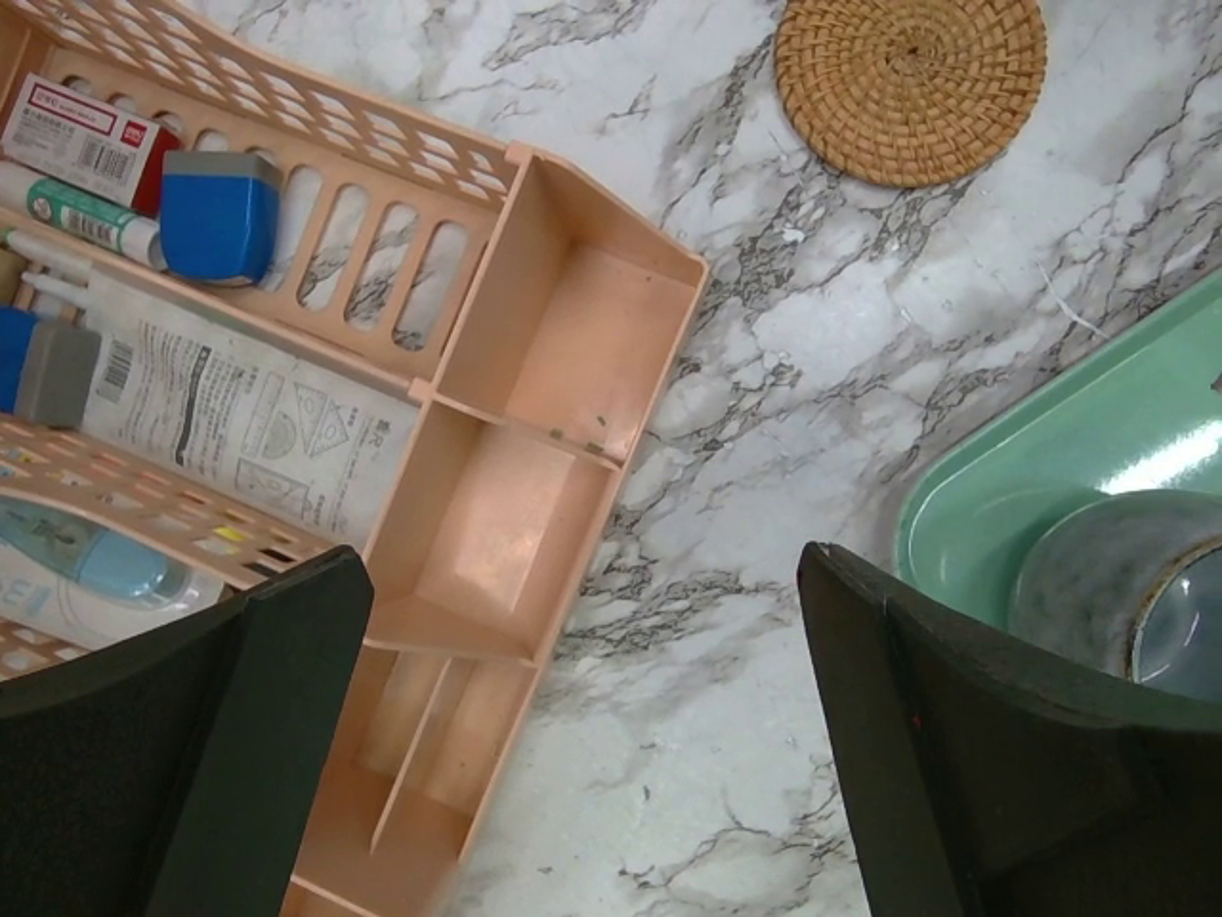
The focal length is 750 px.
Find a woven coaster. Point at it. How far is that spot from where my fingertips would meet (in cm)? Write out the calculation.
Where the fingertips would meet: at (581, 562), depth ≈ 14.9 cm
Woven coaster: at (905, 90), depth ≈ 30.2 cm
Forward = object depth − fingertip depth = 30.2 − 14.9 = 15.3 cm
Right of the fingertips ≈ 12.5 cm
Down from the fingertips ≈ -17.2 cm
Straight-line distance = √(forward² + right² + down²) = √(15.3² + 12.5² + (-17.2)²) = 26.2 cm
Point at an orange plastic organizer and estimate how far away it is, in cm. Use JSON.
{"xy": [537, 373], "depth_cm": 31.8}
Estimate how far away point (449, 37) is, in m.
0.325
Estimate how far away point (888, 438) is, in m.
0.307
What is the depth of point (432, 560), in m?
0.297
